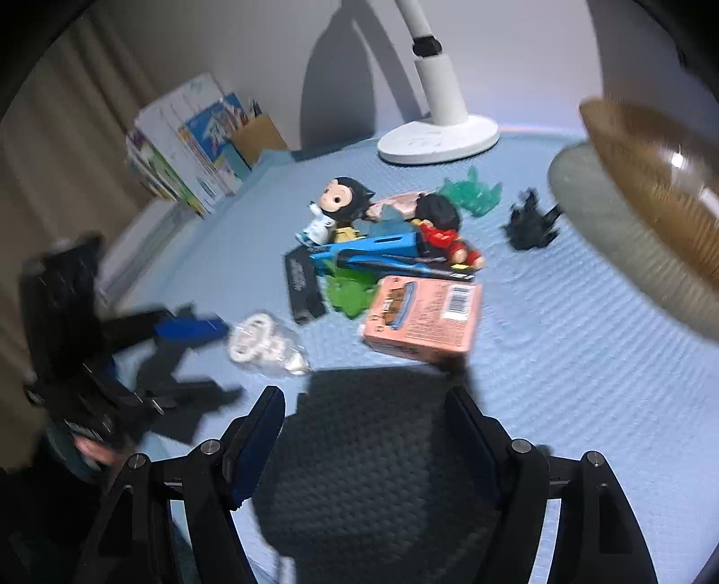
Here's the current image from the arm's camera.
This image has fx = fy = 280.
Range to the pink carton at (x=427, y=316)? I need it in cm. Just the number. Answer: 13.3
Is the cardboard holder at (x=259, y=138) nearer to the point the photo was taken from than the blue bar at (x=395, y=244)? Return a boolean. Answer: False
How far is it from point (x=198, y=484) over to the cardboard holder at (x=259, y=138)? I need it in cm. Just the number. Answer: 58.6
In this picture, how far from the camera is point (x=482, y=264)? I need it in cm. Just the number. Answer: 16.1
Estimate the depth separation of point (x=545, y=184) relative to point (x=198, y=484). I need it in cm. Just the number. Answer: 13.0
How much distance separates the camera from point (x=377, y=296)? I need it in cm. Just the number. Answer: 15.3
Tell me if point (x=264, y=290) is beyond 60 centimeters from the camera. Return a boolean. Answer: False
